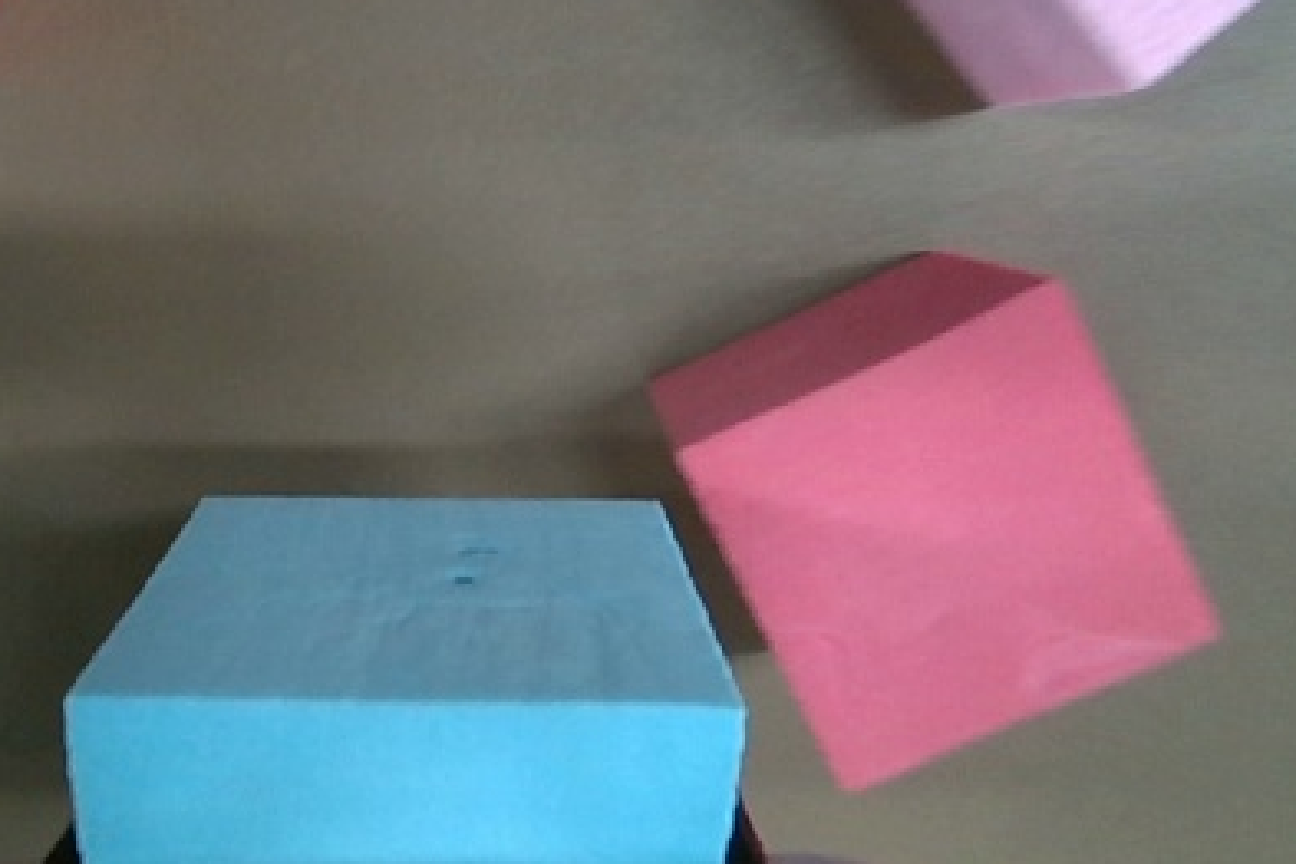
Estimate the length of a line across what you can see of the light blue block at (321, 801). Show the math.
True size ≈ 6.0 cm
Opposite edges: (77, 801), (733, 801)
Size in pixels = 733 - 77 = 656 px
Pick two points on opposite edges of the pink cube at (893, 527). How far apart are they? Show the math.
True size ≈ 6.0 cm
Opposite edges: (745, 595), (1126, 421)
Size in pixels = √((1126 - 745)² + (595 - 421)²) = 419 px
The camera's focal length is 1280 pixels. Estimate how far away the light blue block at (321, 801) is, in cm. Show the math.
Distance = focal length · true size / size in pixels = 1280 · 6.0 / 656 = 11.7 cm
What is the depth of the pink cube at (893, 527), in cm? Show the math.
Distance = focal length · true size / size in pixels = 1280 · 6.0 / 419 = 18.3 cm
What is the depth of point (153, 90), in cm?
24.0
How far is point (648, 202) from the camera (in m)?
0.24
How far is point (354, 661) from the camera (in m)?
0.12
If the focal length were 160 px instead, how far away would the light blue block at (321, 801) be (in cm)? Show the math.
Distance = focal length · true size / size in pixels = 160 · 6.0 / 656 = 1.5 cm
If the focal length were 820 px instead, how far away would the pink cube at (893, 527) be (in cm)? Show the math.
Distance = focal length · true size / size in pixels = 820 · 6.0 / 419 = 11.7 cm
